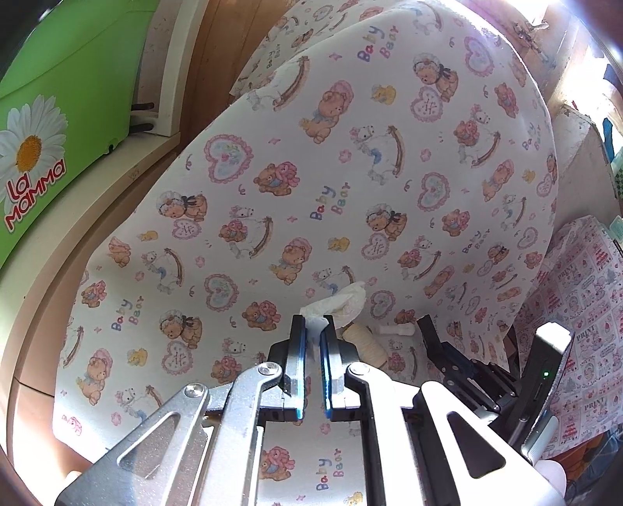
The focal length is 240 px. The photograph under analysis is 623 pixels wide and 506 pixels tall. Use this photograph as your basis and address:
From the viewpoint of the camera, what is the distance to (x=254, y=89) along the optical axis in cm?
12.1

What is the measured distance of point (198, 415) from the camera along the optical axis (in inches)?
2.17

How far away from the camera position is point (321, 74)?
116 millimetres

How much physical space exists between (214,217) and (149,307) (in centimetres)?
9.9

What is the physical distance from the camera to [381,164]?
0.169 meters

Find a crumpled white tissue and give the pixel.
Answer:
(343, 301)

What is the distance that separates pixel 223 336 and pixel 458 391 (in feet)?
0.694

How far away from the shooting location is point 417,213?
7.64 inches

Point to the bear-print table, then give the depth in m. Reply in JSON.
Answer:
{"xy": [272, 202], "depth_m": 0.185}

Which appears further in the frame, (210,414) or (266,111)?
(266,111)

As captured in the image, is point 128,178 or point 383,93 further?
point 128,178

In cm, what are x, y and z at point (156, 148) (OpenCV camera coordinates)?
(-23.2, -16.8, 27.9)

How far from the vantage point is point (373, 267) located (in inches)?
9.01

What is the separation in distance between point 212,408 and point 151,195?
0.148m

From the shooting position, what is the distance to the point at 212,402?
0.066 m

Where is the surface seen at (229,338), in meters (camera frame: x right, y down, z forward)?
(-0.068, 0.067, 0.187)

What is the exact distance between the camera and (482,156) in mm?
152

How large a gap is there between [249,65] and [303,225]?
0.290 m
